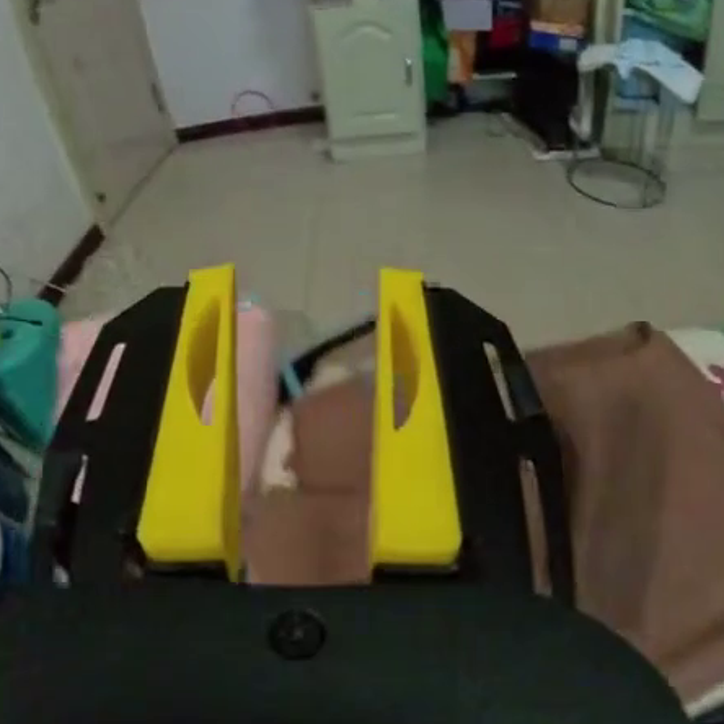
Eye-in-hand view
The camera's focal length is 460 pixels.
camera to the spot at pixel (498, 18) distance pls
175.7cm
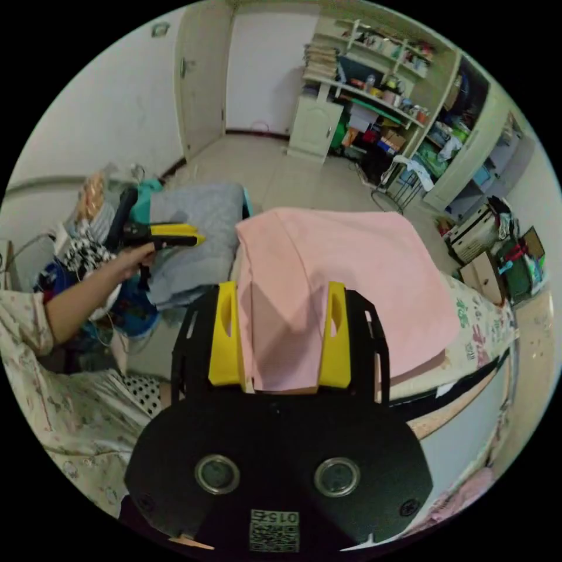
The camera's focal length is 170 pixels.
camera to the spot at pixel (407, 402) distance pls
17.8cm
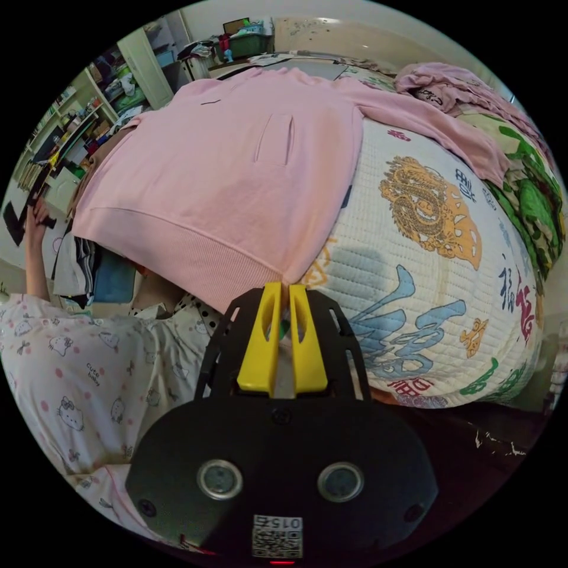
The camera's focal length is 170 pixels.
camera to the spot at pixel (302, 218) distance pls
16.1cm
